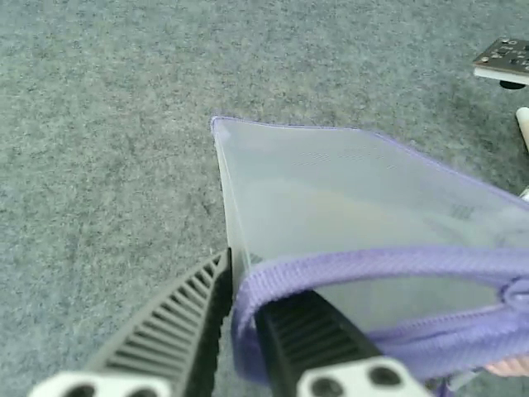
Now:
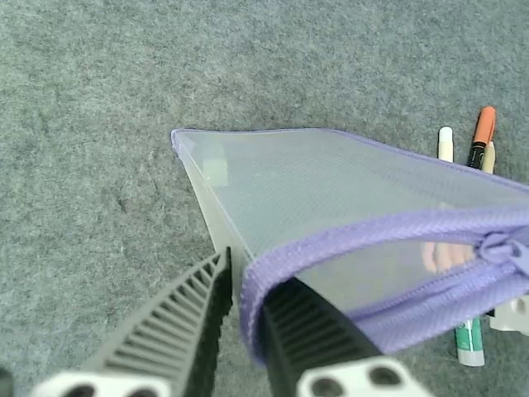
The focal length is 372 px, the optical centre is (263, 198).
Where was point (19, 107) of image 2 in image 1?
[108, 134]
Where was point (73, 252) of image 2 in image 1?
[163, 259]
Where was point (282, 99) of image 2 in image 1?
[346, 103]
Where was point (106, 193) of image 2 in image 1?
[190, 199]
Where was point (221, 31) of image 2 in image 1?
[279, 56]
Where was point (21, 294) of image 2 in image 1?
[113, 303]
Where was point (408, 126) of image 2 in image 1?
[481, 113]
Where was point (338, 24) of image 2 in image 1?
[385, 38]
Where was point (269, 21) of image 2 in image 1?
[321, 43]
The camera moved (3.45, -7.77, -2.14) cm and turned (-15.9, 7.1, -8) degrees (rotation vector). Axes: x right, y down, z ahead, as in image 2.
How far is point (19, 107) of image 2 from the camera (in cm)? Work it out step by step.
Same point in image 1: (108, 134)
Lens distortion: small
With the camera's turn undone = (108, 134) rotated by (15.9, -7.1, 8) degrees = (51, -18)
Shift in y = -18 - 107 = -125 px
Pixels from centre = -18 - 198 = -216 px
Depth = (focal length × move down - pixels from centre × move ahead) / shift = (372 × (-7.77) - (-216) × (-2.14)) / (-125) = (-2890.44 - 462.24) / (-125) = -3352.68 / (-125) = 26.8 cm
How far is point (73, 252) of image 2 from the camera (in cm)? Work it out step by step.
Same point in image 1: (163, 259)
Lens distortion: small
With the camera's turn undone = (163, 259) rotated by (15.9, -7.1, 8) degrees = (111, 137)
Shift in y = 137 - 252 = -115 px
Pixels from centre = 137 - 198 = -61 px
Depth = (focal length × move down - pixels from centre × move ahead) / shift = (372 × (-7.77) - (-61) × (-2.14)) / (-115) = (-2890.44 - 130.54) / (-115) = -3020.98 / (-115) = 26.3 cm
